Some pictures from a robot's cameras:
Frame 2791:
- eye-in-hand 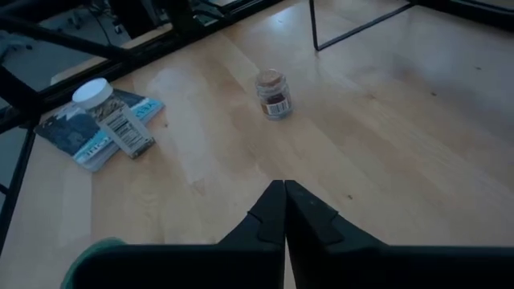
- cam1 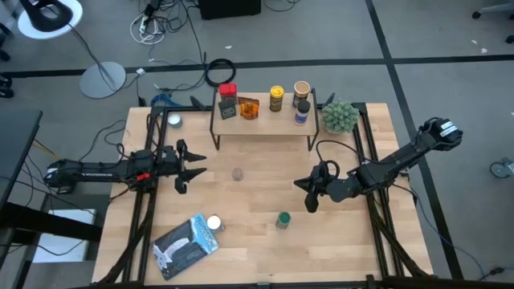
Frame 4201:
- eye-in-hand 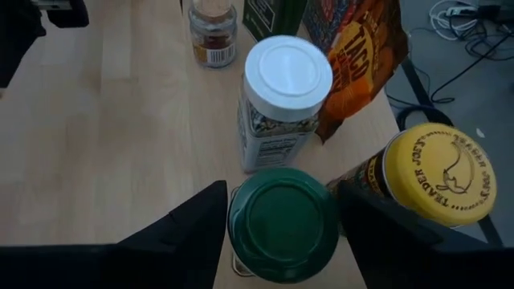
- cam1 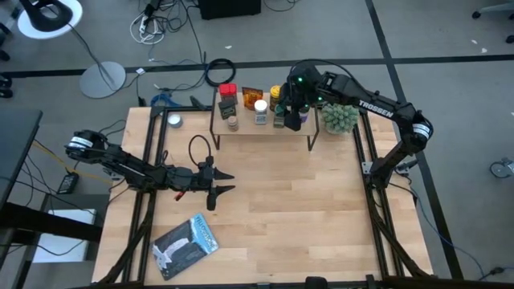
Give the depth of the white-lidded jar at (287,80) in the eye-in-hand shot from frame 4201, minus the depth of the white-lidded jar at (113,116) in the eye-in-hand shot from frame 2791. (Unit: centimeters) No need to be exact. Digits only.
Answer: -20
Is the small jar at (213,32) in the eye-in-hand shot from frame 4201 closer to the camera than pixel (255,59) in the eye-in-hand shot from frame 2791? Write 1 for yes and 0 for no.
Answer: 1
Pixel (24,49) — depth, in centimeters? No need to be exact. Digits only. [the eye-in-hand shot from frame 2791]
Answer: 299
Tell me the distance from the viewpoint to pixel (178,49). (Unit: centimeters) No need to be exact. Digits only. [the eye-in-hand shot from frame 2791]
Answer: 58
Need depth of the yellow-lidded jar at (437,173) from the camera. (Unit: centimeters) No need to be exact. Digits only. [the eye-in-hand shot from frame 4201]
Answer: 12
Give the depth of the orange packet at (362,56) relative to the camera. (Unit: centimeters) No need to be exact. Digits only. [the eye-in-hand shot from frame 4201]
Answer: 17
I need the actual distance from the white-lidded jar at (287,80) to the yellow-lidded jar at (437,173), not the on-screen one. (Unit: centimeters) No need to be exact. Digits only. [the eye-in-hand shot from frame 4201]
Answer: 8
